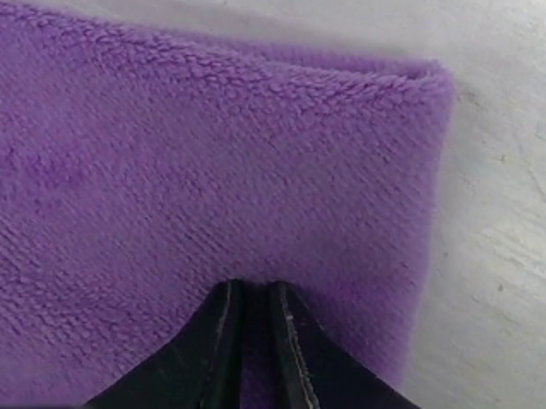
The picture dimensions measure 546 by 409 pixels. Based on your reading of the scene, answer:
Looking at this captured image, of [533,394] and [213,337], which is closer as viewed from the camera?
[213,337]

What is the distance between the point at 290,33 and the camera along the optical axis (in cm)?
13.3

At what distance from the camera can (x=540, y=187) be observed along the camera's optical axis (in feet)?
0.45

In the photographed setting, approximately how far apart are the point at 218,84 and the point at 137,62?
0.055 feet

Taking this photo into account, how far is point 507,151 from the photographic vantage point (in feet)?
0.44

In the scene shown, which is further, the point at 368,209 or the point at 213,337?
the point at 368,209

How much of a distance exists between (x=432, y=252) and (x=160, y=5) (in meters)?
0.08

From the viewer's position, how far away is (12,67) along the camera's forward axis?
13.5 cm

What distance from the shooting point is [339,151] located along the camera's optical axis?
13.2 cm

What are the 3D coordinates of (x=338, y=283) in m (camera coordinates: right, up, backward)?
(0.014, -0.017, -0.142)

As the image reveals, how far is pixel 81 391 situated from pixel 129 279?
3.3 cm

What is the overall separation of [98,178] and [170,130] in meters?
0.02

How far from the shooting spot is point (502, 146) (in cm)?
13.4

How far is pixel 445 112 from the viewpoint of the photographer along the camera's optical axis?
13.0 centimetres

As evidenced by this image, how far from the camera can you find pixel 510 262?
14.2cm

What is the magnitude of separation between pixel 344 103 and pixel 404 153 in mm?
15

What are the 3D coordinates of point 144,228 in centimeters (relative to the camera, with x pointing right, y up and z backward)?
(-2.7, -0.5, -14.4)

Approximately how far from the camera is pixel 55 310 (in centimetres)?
15.2

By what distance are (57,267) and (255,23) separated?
69 millimetres

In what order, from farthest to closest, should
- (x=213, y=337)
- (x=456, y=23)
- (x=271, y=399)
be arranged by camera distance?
(x=271, y=399), (x=456, y=23), (x=213, y=337)

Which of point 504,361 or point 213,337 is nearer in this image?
point 213,337

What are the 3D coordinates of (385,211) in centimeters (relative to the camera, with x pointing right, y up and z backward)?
(2.2, -0.1, -13.5)

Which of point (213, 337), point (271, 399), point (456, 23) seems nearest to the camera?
point (213, 337)
